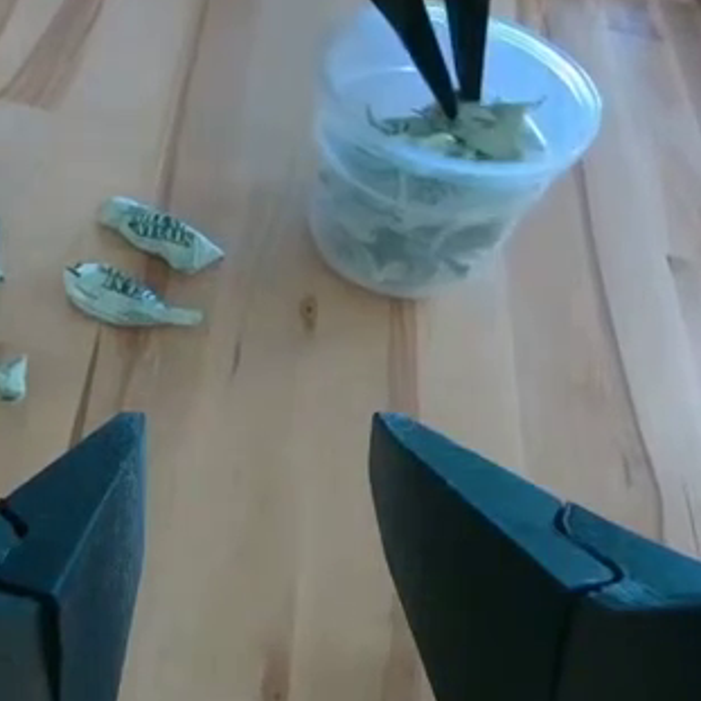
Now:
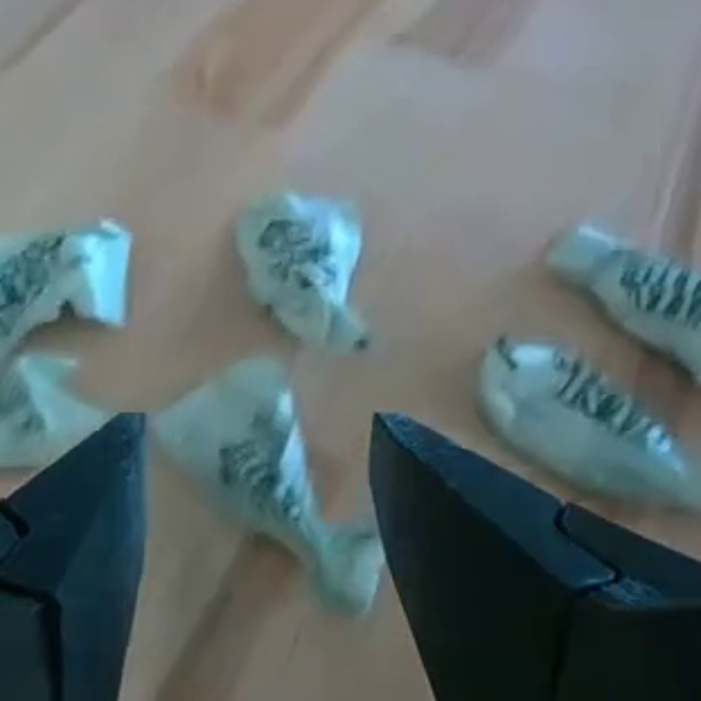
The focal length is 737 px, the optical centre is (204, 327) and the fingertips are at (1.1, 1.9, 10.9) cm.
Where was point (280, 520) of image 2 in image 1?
out of view
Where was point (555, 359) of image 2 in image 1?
[100, 268]
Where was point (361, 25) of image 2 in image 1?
out of view
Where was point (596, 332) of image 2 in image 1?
[123, 250]
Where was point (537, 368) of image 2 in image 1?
[91, 274]
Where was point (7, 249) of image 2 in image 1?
out of view
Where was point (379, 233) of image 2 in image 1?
[4, 218]
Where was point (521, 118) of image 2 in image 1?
[78, 137]
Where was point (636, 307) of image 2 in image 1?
[138, 235]
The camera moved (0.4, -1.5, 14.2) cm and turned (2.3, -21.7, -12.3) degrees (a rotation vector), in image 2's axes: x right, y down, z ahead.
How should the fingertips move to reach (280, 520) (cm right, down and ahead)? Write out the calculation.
In image 1: out of view, so can't triangulate
Depth by eye ≈ 13.1 cm
Right of the camera = (x − centre x) × depth ÷ focal length = (280 − 204) × 13.1 ÷ 737 = 1.4 cm
Down from the camera = (y − centre y) × depth ÷ focal length = (520 − 327) × 13.1 ÷ 737 = 3.4 cm
Offset = (right, down, depth) − fingertips = (1.4, 3.4, 13.1) − (1.1, 1.9, 10.9) = (0.3, 1.5, 2.2) cm
Would the fingertips close on that exact spot? no
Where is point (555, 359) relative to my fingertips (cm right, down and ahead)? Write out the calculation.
In image 1: (100, 268)
Lens distortion: small
Without the rotation = (100, 268) rotated by (-2.3, 21.7, 12.3) degrees = (393, 306)
Shift in x = 393 − 555 = -162 px
Pixels from centre = 393 − 204 = 189 px
Depth = (focal length × move right − pixels from centre × move ahead) ÷ shift = (737 × 0.4 − 189 × 14.2) ÷ (-162) = (294.8 − 2683.8) ÷ (-162) = -2389 ÷ (-162) = 14.7 cm
Right of the camera = (x − centre x) × depth ÷ focal length = (555 − 204) × 14.7 ÷ 737 = 7.0 cm
Down from the camera = (y − centre y) × depth ÷ focal length = (359 − 327) × 14.7 ÷ 737 = 0.6 cm
Offset = (right, down, depth) − fingertips = (7.0, 0.6, 14.7) − (1.1, 1.9, 10.9) = (5.9, -1.3, 3.8) cm
Would the fingertips close on that exact spot? no
